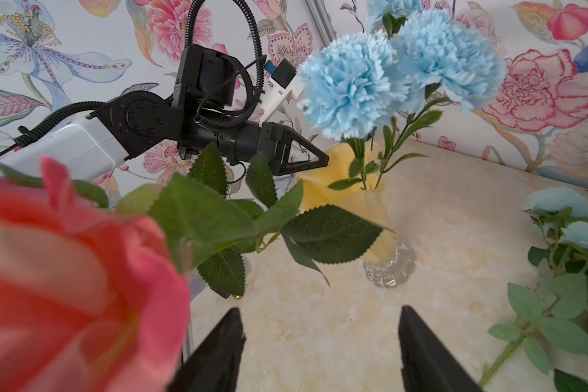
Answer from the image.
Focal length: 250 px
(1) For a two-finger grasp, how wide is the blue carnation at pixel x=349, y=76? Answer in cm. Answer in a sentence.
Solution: The blue carnation at pixel x=349, y=76 is approximately 7.3 centimeters in width.
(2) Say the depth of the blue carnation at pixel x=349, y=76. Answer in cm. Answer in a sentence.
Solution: The blue carnation at pixel x=349, y=76 appears at a camera distance of 18.3 centimeters.
